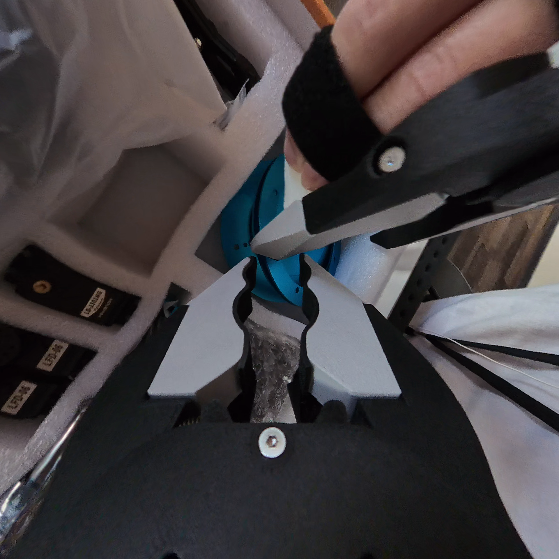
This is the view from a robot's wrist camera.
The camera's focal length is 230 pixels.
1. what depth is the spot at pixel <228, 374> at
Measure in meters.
0.069 meters
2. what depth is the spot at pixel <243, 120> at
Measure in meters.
0.127 meters
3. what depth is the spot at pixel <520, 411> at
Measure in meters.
0.229 meters
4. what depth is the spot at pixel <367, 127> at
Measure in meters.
0.061 meters
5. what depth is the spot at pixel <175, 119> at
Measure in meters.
0.101 meters
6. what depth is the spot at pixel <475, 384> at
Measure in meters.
0.262 meters
